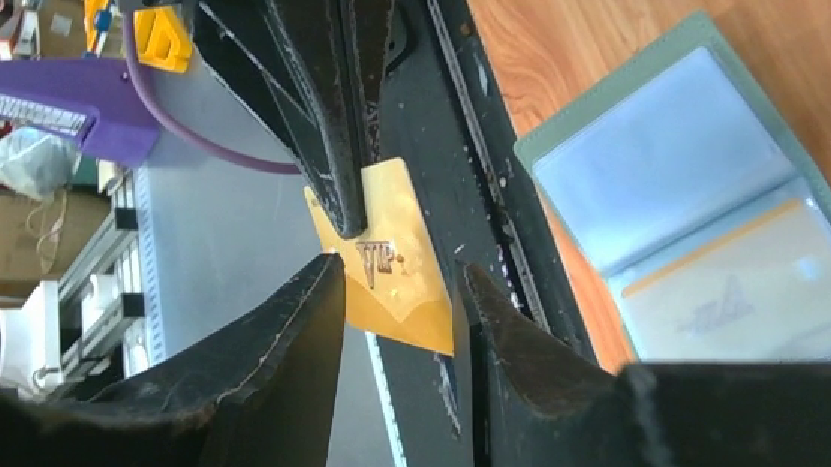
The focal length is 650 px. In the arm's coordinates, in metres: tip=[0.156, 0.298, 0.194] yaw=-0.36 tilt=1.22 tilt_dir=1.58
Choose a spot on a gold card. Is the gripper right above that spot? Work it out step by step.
Gold card: pixel (394, 286)
Going straight down, the gripper lands at: (699, 290)
Gap right in the picture: about -0.027 m
Gap up in the picture: about -0.002 m
Picture right, in the arm's axes = (cos(yaw), sin(yaw)) = (cos(-0.36), sin(-0.36)) = (0.936, -0.352)
Picture up, in the arm's axes = (-sin(yaw), cos(yaw)) = (0.352, 0.936)
Move = gap right * picture right + gap up * picture up = -0.027 * (0.936, -0.352) + (-0.002) * (0.352, 0.936) = (-0.026, 0.008) m
Target = tip + move = (0.156, 0.298) + (-0.026, 0.008) = (0.130, 0.306) m
Length of the move = sqrt((-0.026)^2 + 0.008^2) = 0.027 m
Lined up (within 0.02 m)? 0.027 >= 0.02, so no
